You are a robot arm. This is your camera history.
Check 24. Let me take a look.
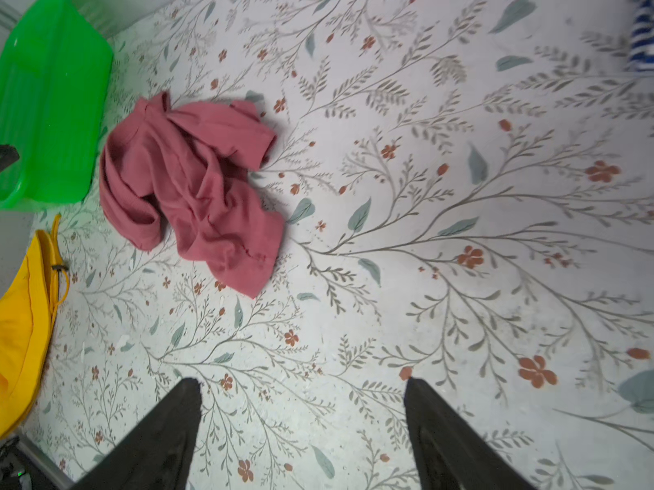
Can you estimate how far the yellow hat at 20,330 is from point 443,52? About 73.2 cm, straight-line.
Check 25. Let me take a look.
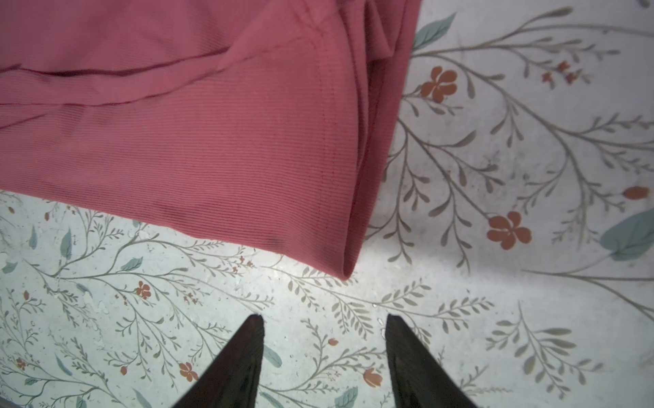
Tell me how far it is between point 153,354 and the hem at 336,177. About 22.4 cm, straight-line.
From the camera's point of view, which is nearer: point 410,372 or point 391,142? Closer: point 410,372
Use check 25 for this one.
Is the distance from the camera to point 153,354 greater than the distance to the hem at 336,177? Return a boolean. True
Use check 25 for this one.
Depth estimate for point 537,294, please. It's roughly 11.5 cm from the lens.
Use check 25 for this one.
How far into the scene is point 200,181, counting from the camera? 14.0 cm.
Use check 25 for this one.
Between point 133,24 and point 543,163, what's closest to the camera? That's point 543,163.
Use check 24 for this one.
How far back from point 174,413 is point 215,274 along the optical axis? Estimated 21.4 cm.
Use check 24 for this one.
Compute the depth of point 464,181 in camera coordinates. Looks like 22.3 cm.
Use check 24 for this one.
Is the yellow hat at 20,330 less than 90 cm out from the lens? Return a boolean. True
